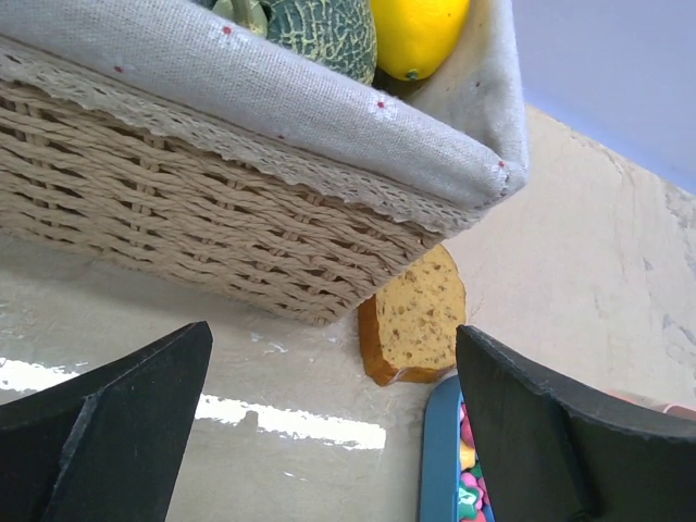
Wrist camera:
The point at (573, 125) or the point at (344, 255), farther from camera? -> The point at (573, 125)
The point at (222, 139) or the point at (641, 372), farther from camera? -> The point at (641, 372)
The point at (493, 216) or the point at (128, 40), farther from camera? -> The point at (493, 216)
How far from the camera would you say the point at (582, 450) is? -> 6.8 centimeters
